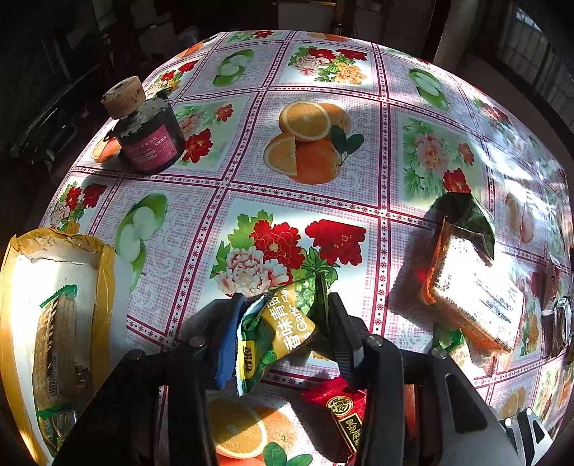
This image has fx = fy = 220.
Find the distance between the flowered tablecloth located at x=304, y=194 and the camera. [millimeters] A rough figure will do. Leave out the unit. 158
Find the distance between the dark corked jar located at x=146, y=139 and the camera. [millimeters] A rough figure will do. Leave out the unit. 138
Find the distance between the spot at x=413, y=357 and the camera. [millimeters] A rough figure will do. Leave out the unit. 68
Find the distance between the spot at x=357, y=319 and the camera. [millimeters] A rough figure will do. Leave out the unit. 92
Find the distance between the spot at x=438, y=330 and the camera. [millimeters] A rough figure will do. Leave out the unit. 112
